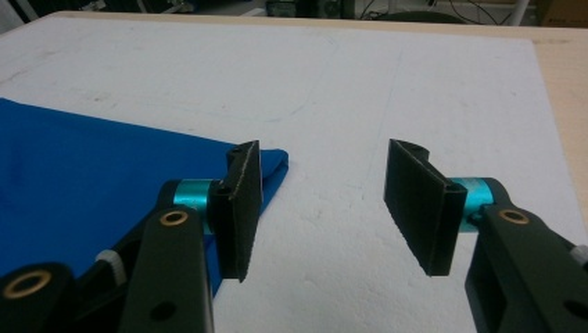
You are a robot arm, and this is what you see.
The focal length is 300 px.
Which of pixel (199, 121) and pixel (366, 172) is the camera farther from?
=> pixel (199, 121)
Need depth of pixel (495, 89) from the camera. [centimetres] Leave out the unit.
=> 25.9
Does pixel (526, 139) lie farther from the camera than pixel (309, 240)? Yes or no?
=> yes
